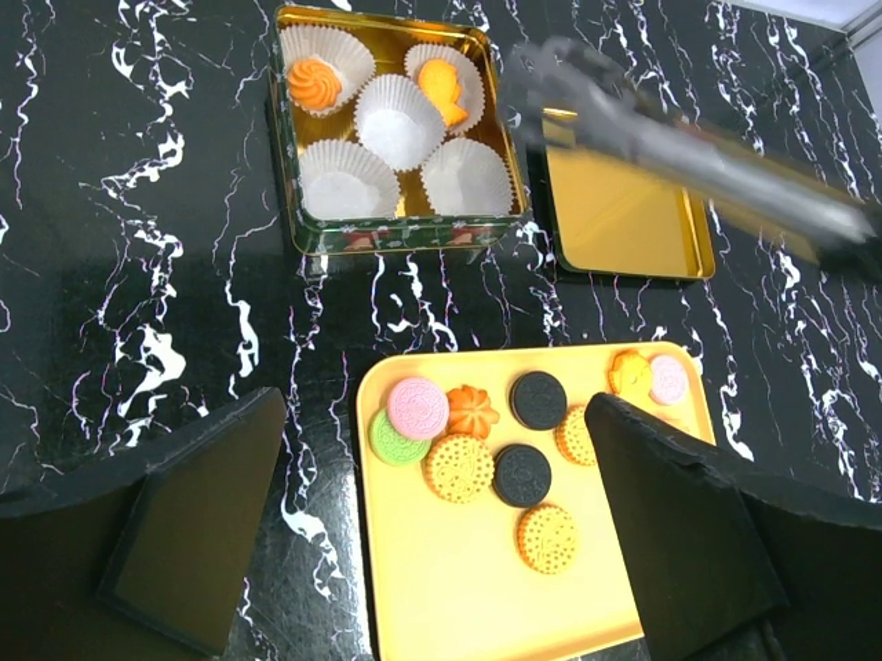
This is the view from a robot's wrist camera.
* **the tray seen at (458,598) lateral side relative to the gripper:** right
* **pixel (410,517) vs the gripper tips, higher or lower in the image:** lower
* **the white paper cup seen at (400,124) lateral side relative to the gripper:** left
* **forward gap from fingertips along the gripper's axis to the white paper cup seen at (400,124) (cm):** 31
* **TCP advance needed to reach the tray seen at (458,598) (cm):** 2
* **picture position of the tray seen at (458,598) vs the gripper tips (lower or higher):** lower
